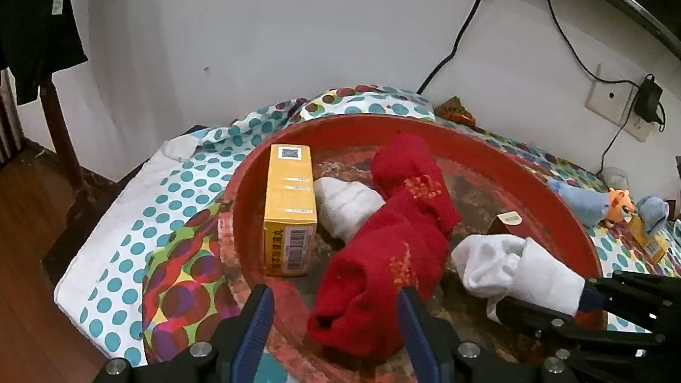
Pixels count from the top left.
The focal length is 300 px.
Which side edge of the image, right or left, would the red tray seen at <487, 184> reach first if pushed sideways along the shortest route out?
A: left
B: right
B
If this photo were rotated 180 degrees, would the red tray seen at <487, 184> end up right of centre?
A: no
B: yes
A
